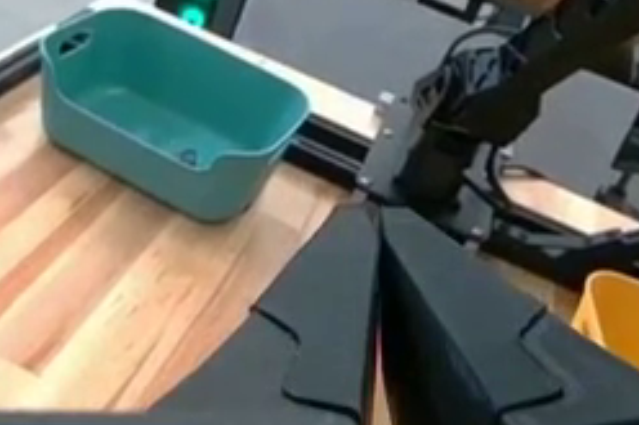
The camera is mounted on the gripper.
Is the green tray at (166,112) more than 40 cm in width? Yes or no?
no
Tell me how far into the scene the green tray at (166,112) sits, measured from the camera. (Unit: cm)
I'd estimate 76.0 cm.
